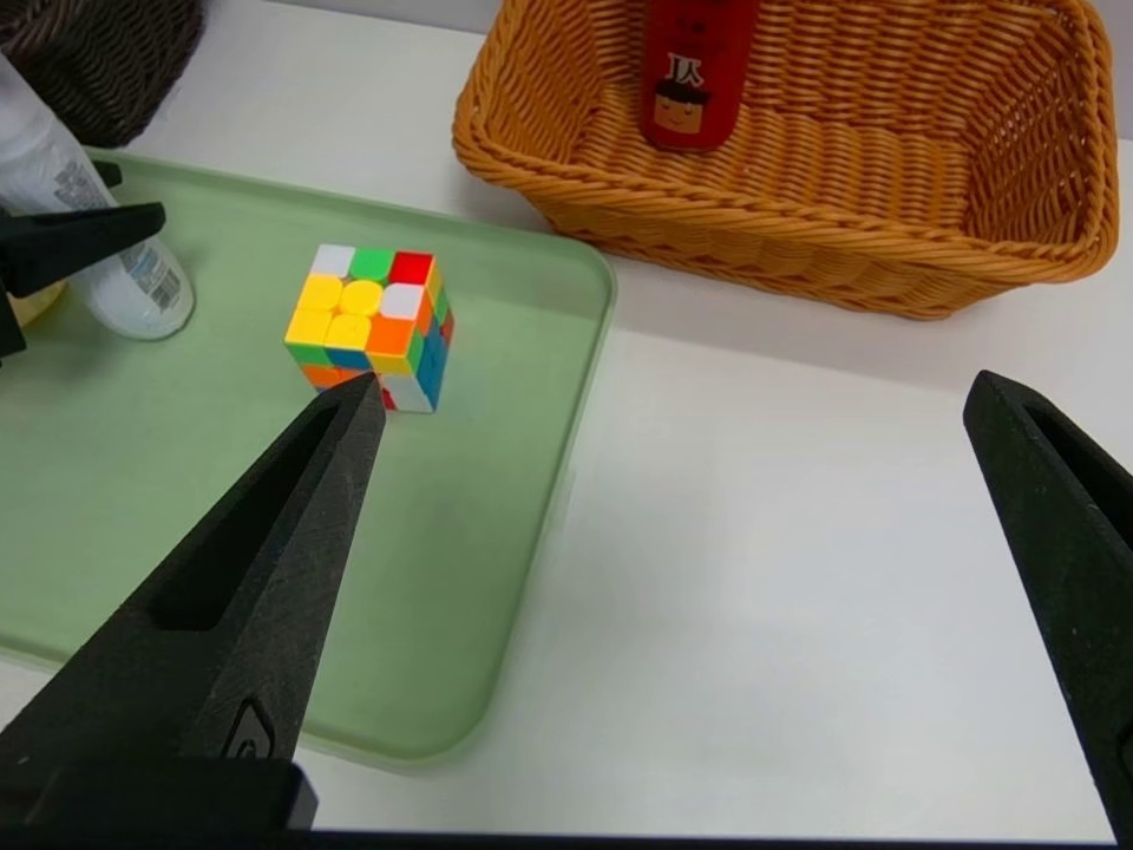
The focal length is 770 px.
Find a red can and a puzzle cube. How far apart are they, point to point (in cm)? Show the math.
Red can: at (680, 54), depth ≈ 38.4 cm
Puzzle cube: at (371, 322), depth ≈ 33.4 cm
Gap in the image plane ≈ 20.0 cm
Depth gap = 38.4 − 33.4 = 5.0 cm
Straight-line distance = √(gap in the image plane² + depth gap²) = √(20.0² + 5.0²) = 20.6 cm
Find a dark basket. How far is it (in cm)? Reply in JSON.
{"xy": [98, 51], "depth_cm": 40.8}
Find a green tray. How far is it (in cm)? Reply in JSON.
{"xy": [113, 429], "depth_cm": 37.4}
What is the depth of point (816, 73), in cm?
44.0
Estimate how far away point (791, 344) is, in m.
0.399
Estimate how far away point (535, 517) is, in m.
0.354
